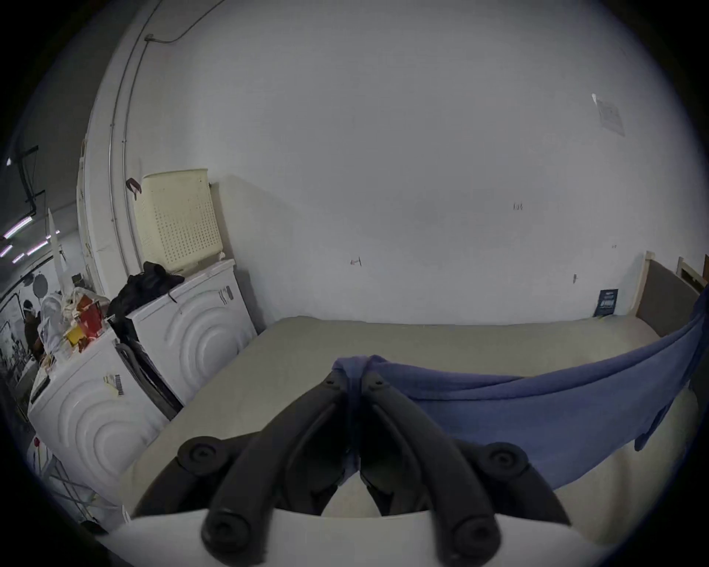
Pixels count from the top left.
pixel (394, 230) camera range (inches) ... 29.8
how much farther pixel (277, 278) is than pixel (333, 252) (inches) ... 5.8
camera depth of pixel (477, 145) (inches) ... 21.2
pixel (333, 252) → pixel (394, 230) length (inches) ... 10.8
